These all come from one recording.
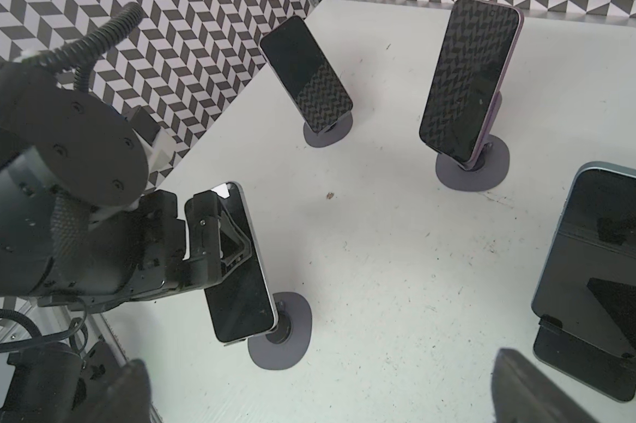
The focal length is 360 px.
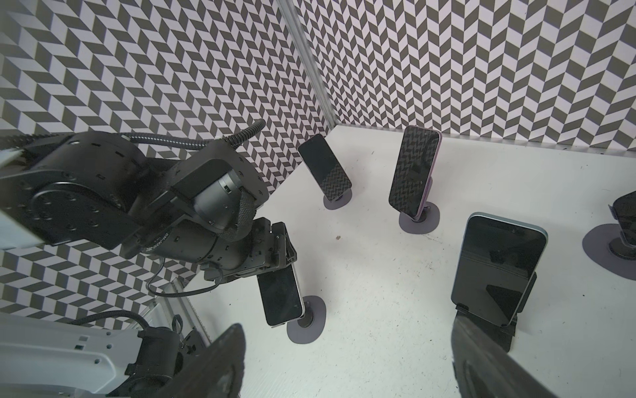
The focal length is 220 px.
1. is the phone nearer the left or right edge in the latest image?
right
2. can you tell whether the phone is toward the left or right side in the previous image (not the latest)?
right
